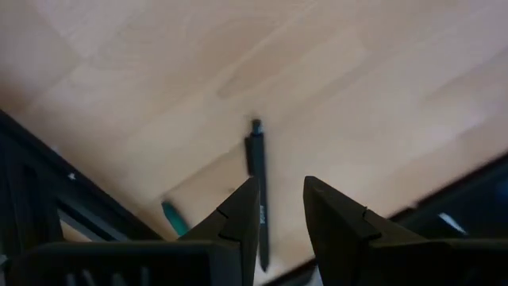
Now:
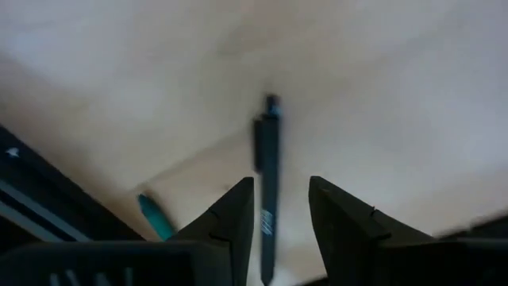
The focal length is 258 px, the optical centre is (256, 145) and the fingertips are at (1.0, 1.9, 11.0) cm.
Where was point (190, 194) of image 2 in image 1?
[200, 198]
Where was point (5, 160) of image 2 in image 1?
[67, 182]
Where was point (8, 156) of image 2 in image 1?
[69, 179]
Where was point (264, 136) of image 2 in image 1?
[253, 149]
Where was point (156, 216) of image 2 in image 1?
[175, 218]
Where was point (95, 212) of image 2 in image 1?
[129, 220]
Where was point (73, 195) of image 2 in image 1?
[113, 207]
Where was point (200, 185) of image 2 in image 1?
[207, 190]
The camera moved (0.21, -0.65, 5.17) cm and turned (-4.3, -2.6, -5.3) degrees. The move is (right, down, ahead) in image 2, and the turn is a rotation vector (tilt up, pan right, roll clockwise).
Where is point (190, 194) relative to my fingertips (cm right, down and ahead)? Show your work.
In image 1: (200, 198)
Lens distortion: small
Corrected for the turn = (200, 198) rotated by (4.3, 2.6, 5.3) degrees = (209, 173)
Disparity in y = 173 - 194 = -21 px
Pixels from centre = 173 - 145 = 28 px
Depth = (focal length × move down - pixels from centre × move ahead) / disparity = (258 × (-0.65) - 28 × 5.17) / (-21) = (-167.7 - 144.76) / (-21) = -312.46 / (-21) = 14.9 cm
Right of the camera = (x - centre x) × depth / focal length = (190 - 256) × 14.9 / 258 = -3.8 cm
Down from the camera = (y - centre y) × depth / focal length = (194 - 145) × 14.9 / 258 = 2.8 cm
Offset = (right, down, depth) - fingertips = (-3.8, 2.8, 14.9) - (1.0, 1.9, 11.0) = (-4.8, 0.9, 3.9) cm
Would the fingertips close on that exact spot? no
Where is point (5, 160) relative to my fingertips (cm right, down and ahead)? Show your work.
In image 1: (67, 182)
Lens distortion: small
Corrected for the turn = (67, 182) rotated by (4.3, 2.6, 5.3) degrees = (84, 145)
Disparity in x = 84 - 5 = 79 px
Pixels from centre = 84 - 256 = -172 px
Depth = (focal length × move right - pixels from centre × move ahead) / disparity = (258 × 0.21 - (-172) × 5.17) / 79 = (54.18 - (-889.24)) / 79 = 943.42 / 79 = 11.9 cm
Right of the camera = (x - centre x) × depth / focal length = (5 - 256) × 11.9 / 258 = -11.6 cm
Down from the camera = (y - centre y) × depth / focal length = (160 - 145) × 11.9 / 258 = 0.7 cm
Offset = (right, down, depth) - fingertips = (-11.6, 0.7, 11.9) - (1.0, 1.9, 11.0) = (-12.6, -1.2, 0.9) cm
Would the fingertips close on that exact spot? no
